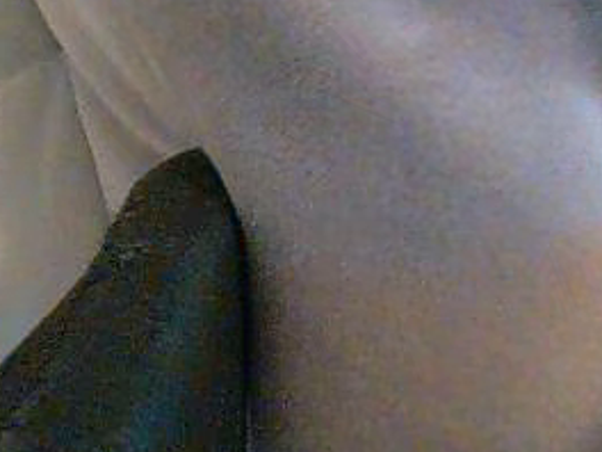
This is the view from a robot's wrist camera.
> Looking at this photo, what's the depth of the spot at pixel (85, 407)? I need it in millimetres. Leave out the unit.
66
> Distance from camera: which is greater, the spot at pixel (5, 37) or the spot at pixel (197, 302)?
spot at pixel (5, 37)
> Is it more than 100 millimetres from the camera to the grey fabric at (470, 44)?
no
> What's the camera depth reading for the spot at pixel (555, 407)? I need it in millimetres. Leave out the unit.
79
